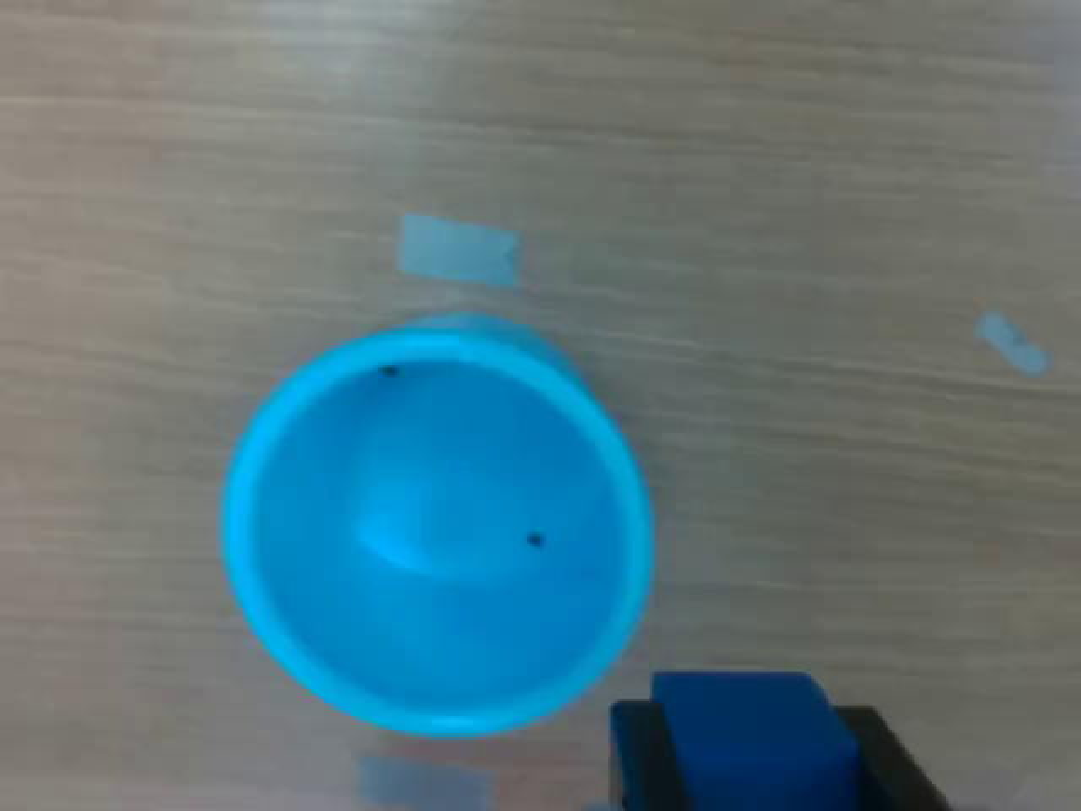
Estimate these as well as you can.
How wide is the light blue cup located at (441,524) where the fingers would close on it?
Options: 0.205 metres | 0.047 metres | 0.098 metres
0.098 metres
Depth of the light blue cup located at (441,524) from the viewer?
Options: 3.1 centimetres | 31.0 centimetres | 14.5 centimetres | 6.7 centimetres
31.0 centimetres
